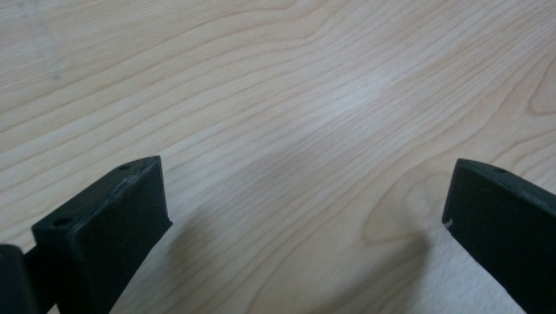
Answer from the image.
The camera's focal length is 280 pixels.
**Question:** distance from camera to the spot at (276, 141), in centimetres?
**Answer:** 11.8 centimetres

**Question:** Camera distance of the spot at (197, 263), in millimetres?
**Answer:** 96 millimetres

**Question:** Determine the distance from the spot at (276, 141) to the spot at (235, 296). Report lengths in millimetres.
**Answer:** 59 millimetres

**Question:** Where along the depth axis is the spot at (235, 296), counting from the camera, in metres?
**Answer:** 0.092 metres

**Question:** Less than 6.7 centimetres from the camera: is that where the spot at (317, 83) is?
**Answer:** nope

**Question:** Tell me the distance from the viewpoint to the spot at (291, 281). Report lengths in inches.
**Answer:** 3.7 inches

